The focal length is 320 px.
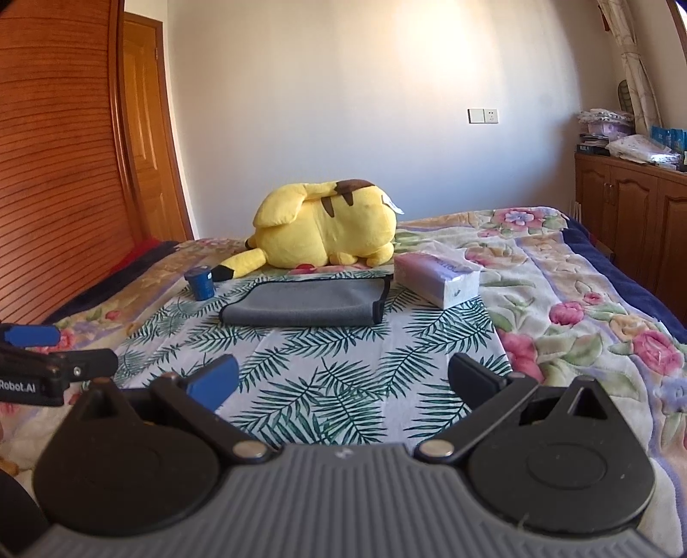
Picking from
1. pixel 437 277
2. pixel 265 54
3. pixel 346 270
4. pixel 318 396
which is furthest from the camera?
pixel 265 54

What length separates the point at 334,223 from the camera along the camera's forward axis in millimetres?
783

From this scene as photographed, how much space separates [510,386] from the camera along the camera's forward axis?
0.079 m

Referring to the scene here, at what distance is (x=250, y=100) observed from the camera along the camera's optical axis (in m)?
1.599

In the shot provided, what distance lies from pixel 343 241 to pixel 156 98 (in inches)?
69.34

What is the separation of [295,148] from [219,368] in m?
1.783

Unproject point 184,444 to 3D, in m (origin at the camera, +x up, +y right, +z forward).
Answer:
(-0.033, -0.033, 0.053)

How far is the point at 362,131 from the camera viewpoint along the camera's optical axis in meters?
1.593

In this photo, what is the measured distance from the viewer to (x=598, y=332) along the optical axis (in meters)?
0.380

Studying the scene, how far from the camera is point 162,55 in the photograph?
144.4 centimetres

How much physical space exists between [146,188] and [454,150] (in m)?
1.759

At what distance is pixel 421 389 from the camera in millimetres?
347

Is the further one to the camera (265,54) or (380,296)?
(265,54)

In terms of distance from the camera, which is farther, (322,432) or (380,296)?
(380,296)

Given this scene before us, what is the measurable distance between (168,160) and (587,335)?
2186mm

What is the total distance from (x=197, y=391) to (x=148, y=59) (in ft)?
7.473

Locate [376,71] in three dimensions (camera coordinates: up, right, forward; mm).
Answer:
(1128, 167, 1439)

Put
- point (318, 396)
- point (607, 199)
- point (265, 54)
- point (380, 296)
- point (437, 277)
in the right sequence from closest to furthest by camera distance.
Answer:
1. point (318, 396)
2. point (437, 277)
3. point (380, 296)
4. point (607, 199)
5. point (265, 54)

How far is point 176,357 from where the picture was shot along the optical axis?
445 mm

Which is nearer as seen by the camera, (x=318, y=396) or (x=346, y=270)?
(x=318, y=396)

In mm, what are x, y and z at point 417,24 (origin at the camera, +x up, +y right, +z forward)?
(1397, 388, 1277)

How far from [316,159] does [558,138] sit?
141.6 centimetres

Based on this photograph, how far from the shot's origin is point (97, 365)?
14.1cm
